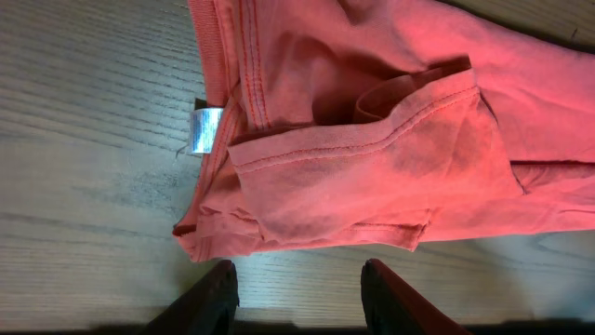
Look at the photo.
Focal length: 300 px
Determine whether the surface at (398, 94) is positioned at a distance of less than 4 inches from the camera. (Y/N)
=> N
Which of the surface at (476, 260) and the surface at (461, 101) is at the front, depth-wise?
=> surface at (461, 101)
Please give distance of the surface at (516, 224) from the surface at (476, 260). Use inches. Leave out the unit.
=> 2.6
